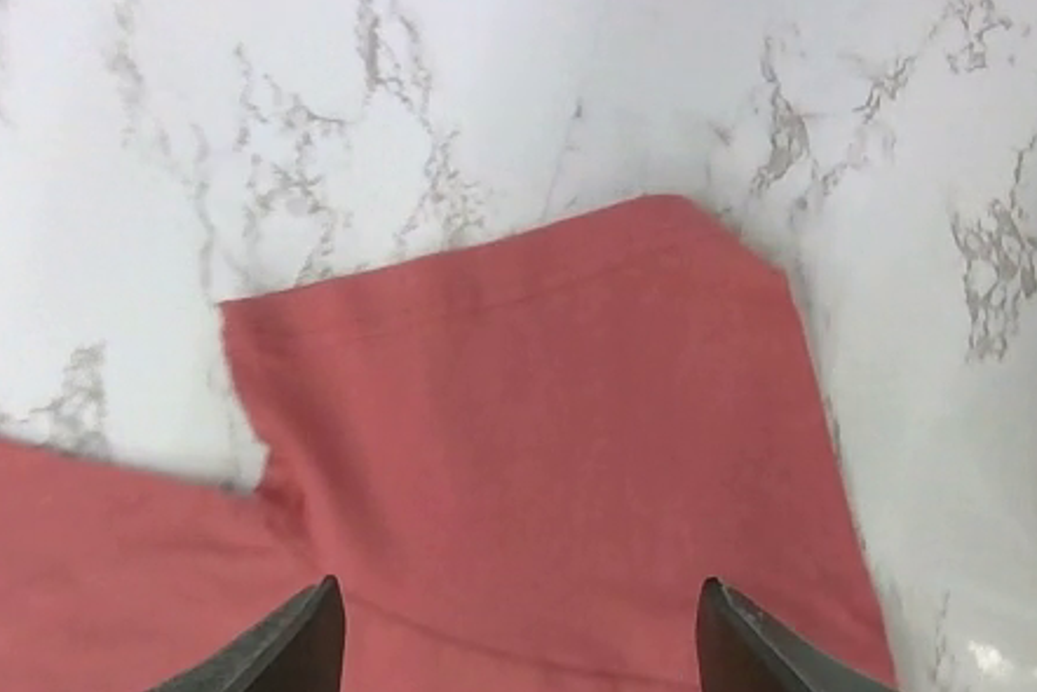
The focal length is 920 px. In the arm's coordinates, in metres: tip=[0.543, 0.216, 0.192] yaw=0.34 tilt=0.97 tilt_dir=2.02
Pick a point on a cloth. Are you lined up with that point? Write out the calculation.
Cloth: at (536, 432)
Where the gripper would land if lowered straight down: (597, 592)
Offset right in the image ≈ -0.020 m
Offset up in the image ≈ 0.055 m
Image right, in the arm's axes = (cos(yaw), sin(yaw)) = (cos(0.34), sin(0.34)) = (0.943, 0.333)
Image up, in the arm's axes = (-sin(yaw), cos(yaw)) = (-0.333, 0.943)
Move = offset right × image right + offset up × image up = -0.020 × (0.943, 0.333) + 0.055 × (-0.333, 0.943) = (-0.037, 0.045) m
New position = tip + move = (0.543, 0.216) + (-0.037, 0.045) = (0.506, 0.261) m
Length of the move = √((-0.037)² + 0.045²) = 0.058 m
Lined up (within 0.02 m)? 0.058 ≥ 0.02, so no
